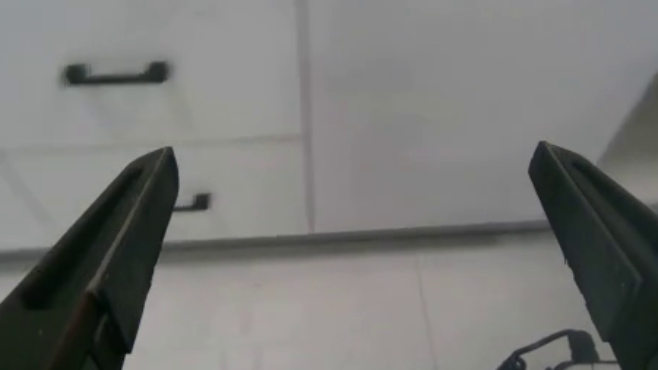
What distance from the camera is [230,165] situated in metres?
0.59

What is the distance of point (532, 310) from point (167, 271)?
0.60m

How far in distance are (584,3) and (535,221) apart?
0.43 metres

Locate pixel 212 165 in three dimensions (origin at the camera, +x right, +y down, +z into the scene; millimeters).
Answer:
(-145, -23, 592)

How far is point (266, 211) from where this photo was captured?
0.68m

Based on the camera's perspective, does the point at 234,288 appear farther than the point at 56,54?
Yes

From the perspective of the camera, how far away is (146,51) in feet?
1.51

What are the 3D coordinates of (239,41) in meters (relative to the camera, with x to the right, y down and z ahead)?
(-0.087, -0.139, 0.461)

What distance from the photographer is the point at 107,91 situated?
49.2 centimetres

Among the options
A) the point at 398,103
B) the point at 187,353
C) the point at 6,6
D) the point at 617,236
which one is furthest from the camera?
the point at 187,353

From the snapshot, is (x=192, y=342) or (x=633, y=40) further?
(x=192, y=342)

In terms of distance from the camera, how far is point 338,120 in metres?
0.55

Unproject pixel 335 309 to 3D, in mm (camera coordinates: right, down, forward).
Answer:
(10, 197, 761)

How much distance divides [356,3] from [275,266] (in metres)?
0.49

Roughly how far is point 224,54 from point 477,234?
0.56 meters

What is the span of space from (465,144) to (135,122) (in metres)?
0.40

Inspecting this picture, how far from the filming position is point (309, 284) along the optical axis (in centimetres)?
78.6

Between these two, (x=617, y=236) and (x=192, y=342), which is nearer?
(x=617, y=236)

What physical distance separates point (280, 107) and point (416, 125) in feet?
0.54

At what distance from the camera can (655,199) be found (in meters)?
0.76

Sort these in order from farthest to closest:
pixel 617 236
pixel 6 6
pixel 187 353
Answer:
1. pixel 187 353
2. pixel 6 6
3. pixel 617 236

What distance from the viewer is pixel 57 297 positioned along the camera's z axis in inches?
3.22

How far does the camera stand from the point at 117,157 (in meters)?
0.57
